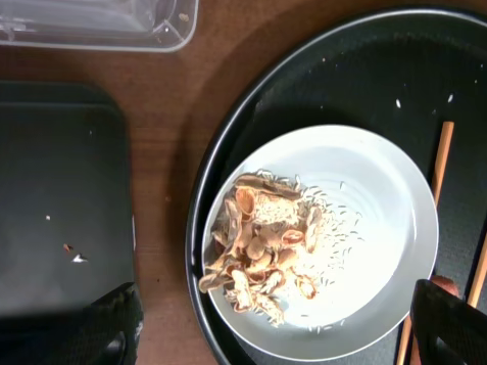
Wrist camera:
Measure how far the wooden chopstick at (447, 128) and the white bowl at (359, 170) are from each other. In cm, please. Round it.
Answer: 8
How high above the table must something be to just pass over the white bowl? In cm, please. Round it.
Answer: 2
